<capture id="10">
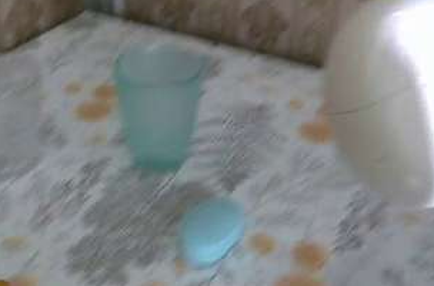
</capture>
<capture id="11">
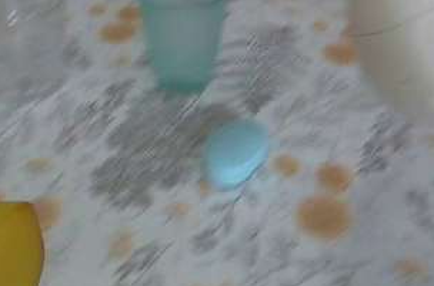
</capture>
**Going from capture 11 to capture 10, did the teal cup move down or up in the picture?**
down

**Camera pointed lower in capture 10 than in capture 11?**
no

